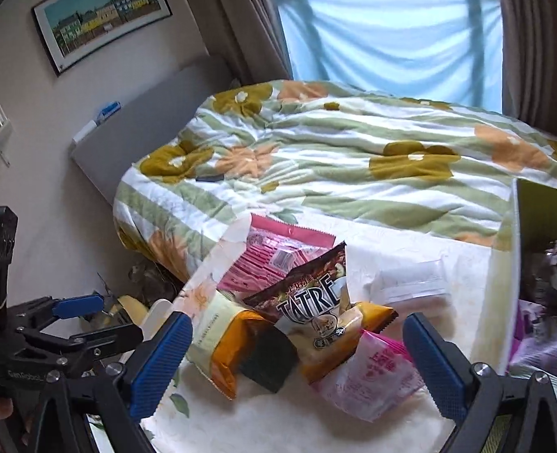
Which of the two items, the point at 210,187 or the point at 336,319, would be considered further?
the point at 210,187

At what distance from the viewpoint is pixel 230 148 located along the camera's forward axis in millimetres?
1002

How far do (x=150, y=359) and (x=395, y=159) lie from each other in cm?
76.1

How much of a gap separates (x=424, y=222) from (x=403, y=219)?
0.05 meters

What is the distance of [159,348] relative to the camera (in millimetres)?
77

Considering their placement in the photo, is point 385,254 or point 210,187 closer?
point 385,254

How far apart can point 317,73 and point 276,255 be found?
4.864ft

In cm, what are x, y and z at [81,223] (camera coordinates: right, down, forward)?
(-92.9, -3.4, 91.3)

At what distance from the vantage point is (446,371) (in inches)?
2.39

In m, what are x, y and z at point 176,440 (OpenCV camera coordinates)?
(-0.132, 0.255, 0.205)

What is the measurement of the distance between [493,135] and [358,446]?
0.93 metres

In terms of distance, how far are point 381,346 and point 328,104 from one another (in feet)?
3.31

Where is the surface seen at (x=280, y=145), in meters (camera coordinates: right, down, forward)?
(0.007, -0.315, 0.947)

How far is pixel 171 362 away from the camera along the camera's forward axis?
0.08 metres

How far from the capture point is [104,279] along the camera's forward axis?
3.425 ft

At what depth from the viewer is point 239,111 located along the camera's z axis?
109.3cm

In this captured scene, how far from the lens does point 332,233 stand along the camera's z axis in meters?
0.34

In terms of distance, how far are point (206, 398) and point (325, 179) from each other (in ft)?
2.10

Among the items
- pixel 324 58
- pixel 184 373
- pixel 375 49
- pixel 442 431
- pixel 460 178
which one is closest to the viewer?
pixel 442 431

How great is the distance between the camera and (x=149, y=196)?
864mm

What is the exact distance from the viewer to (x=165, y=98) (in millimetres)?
1101

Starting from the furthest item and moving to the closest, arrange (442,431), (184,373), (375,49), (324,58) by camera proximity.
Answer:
(324,58) → (375,49) → (184,373) → (442,431)

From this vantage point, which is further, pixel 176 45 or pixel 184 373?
pixel 176 45
